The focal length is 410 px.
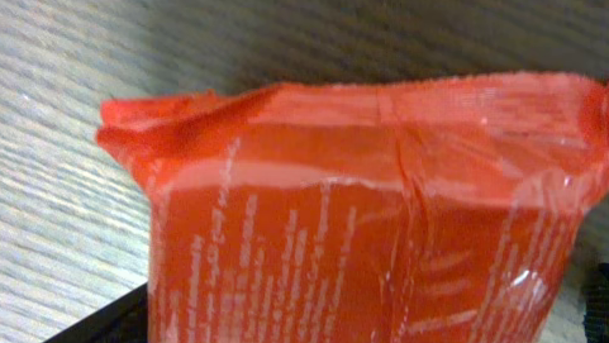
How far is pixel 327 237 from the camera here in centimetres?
6.3

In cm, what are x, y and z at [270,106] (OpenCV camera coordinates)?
(-0.6, -1.1, 7.1)

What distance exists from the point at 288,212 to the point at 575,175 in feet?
0.16

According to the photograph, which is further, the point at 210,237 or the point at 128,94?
the point at 128,94

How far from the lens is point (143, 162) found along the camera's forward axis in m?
0.06

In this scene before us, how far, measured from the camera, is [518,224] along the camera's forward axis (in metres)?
0.06

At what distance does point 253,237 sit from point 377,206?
1.9 cm

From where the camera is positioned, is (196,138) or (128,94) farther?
(128,94)

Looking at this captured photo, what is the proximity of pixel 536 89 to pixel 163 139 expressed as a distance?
68 millimetres

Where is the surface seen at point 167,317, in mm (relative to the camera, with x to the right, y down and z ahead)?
(-22, 23, 69)

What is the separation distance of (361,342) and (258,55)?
0.195 ft

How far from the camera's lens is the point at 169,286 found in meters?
0.07

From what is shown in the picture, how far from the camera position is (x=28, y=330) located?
0.424ft

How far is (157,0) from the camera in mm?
87

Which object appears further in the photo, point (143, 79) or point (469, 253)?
point (143, 79)

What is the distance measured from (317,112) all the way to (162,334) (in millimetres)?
45

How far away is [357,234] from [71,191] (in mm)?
81

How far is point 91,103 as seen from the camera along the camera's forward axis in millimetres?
99

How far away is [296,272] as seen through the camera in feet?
0.21

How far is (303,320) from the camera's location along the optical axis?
6.7 cm

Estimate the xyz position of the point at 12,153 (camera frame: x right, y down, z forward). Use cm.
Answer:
(-7.2, -0.4, 10.8)
